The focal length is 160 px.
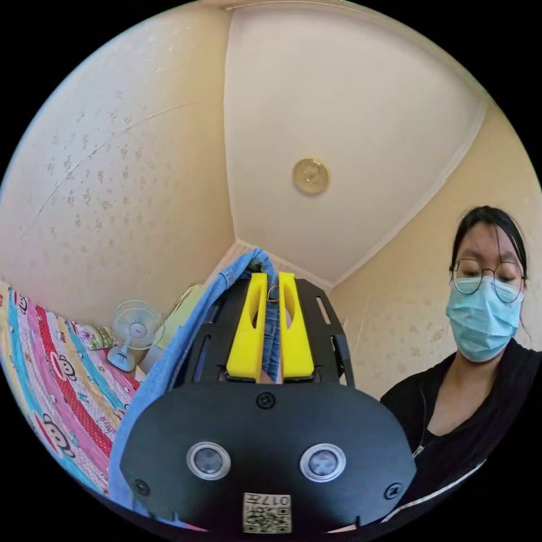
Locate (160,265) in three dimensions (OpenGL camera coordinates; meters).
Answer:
(-1.207, 0.130, -1.461)

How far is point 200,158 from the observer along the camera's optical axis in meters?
1.206

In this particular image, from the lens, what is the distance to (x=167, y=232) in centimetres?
136.8

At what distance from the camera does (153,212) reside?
1089mm

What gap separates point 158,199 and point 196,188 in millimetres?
470

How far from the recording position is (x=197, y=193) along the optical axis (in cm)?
146.1

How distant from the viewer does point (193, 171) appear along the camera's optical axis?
1.236 meters

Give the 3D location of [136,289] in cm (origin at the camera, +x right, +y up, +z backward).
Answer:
(-137.8, -12.8, -126.2)

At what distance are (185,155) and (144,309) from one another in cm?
133.7

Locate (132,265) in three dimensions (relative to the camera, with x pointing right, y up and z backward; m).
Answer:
(-1.278, 0.106, -1.125)

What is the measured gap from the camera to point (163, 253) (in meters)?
1.436

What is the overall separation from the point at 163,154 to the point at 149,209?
468mm

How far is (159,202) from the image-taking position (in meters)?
1.095

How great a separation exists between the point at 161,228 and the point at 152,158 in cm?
66.1

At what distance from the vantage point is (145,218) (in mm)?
1042

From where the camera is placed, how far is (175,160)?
0.977 m
